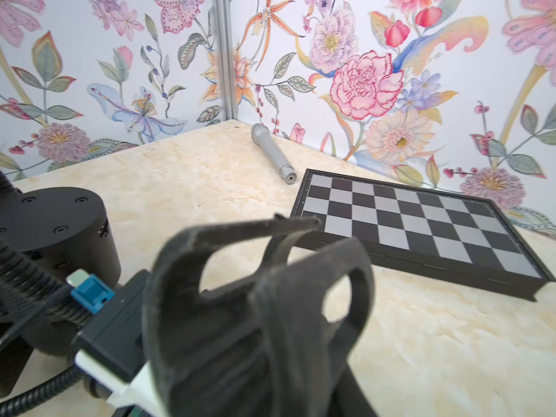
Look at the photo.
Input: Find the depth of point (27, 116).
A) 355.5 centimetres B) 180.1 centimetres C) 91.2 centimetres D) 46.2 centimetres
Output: D
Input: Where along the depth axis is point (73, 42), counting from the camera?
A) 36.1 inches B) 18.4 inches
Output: B
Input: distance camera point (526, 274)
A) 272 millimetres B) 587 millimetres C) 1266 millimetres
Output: A
